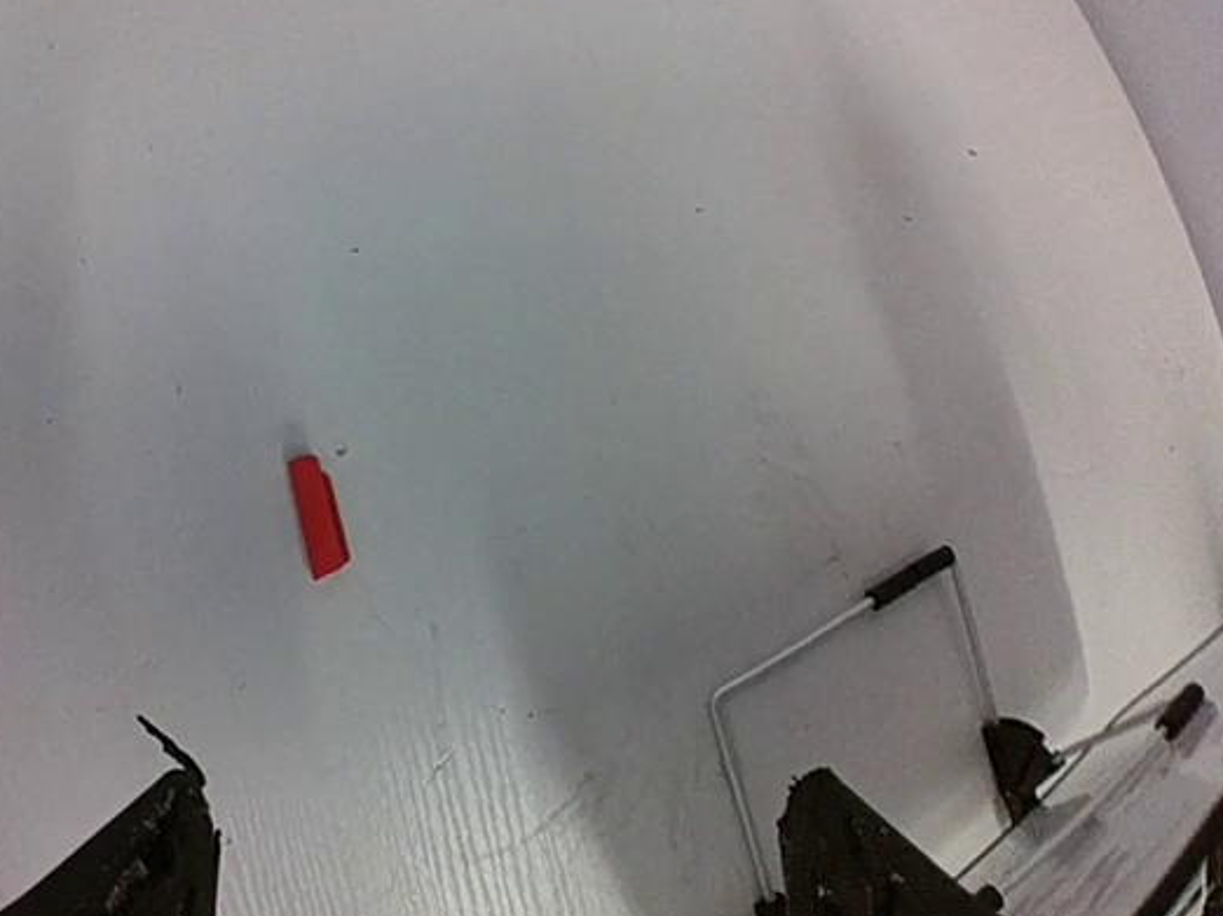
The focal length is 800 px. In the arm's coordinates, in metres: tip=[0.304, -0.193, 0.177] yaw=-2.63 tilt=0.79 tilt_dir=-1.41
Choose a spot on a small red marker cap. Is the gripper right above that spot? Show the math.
Small red marker cap: at (326, 547)
Spot straight below the gripper: (338, 702)
Gap right in the picture ≈ -0.006 m
Gap up in the picture ≈ 0.053 m
Picture right, in the arm's axes = (cos(yaw), sin(yaw)) = (cos(-2.63), sin(-2.63)) = (-0.872, -0.490)
Picture up, in the arm's axes = (-sin(yaw), cos(yaw)) = (0.490, -0.872)
Move = gap right × picture right + gap up × picture up = -0.006 × (-0.872, -0.490) + 0.053 × (0.490, -0.872) = (0.031, -0.043) m
Goal = tip + move = (0.304, -0.193) + (0.031, -0.043) = (0.335, -0.236) m
Length of the move = √(0.031² + (-0.043)²) = 0.053 m
Lined up (within 0.02 m)? 0.053 ≥ 0.02, so no
